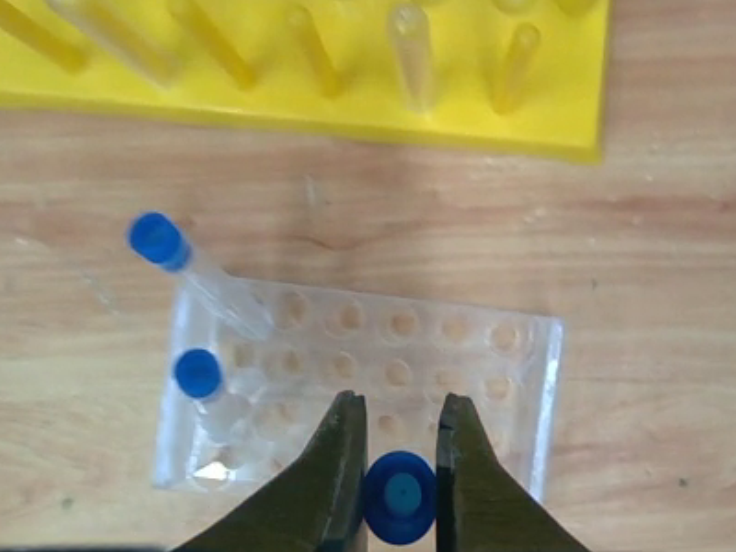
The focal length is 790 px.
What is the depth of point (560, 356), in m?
0.30
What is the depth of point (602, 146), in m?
0.30
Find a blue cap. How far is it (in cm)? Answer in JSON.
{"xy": [155, 238], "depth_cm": 22.0}
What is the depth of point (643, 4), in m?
0.30
